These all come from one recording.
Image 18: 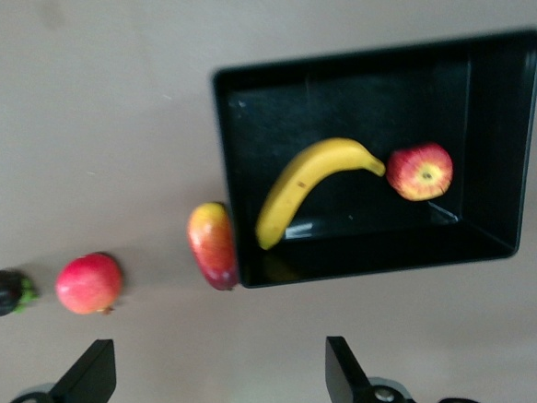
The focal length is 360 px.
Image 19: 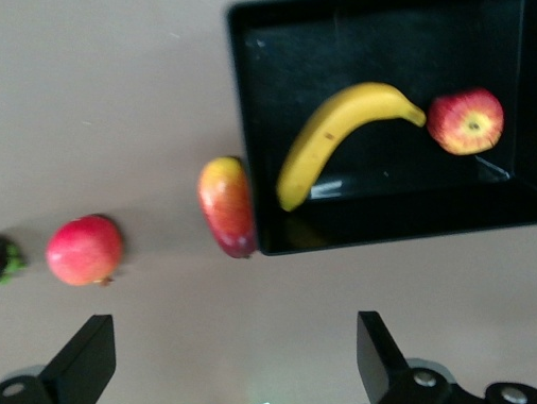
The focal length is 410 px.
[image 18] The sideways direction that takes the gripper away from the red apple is left.
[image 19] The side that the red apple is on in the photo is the right.
